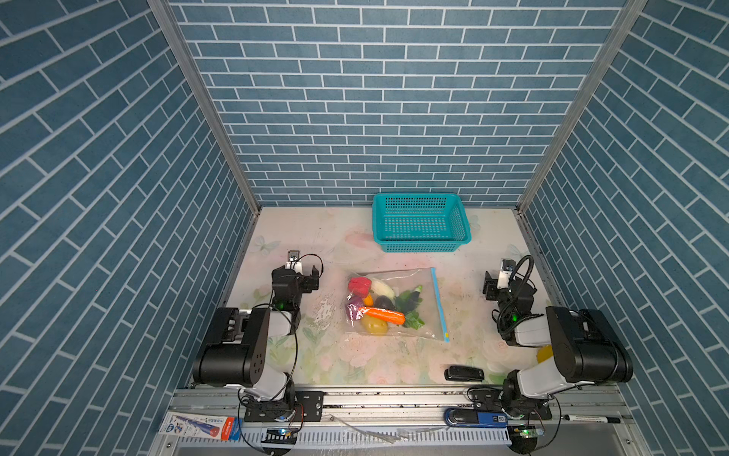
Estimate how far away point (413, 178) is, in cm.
114.6
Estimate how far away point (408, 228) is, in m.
1.17
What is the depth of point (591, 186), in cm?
86.8
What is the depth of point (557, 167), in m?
1.04
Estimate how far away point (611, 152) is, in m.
0.80
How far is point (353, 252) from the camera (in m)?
1.09
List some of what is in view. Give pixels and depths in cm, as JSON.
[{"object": "green leafy vegetable toy", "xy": [412, 320], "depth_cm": 85.4}, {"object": "purple onion toy", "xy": [356, 302], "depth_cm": 83.5}, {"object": "dark eggplant toy", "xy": [409, 304], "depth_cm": 94.1}, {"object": "clear zip top bag", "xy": [379, 303], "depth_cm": 89.1}, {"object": "black avocado toy", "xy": [382, 301], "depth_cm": 89.5}, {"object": "yellow potato toy", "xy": [375, 327], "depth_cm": 85.3}]
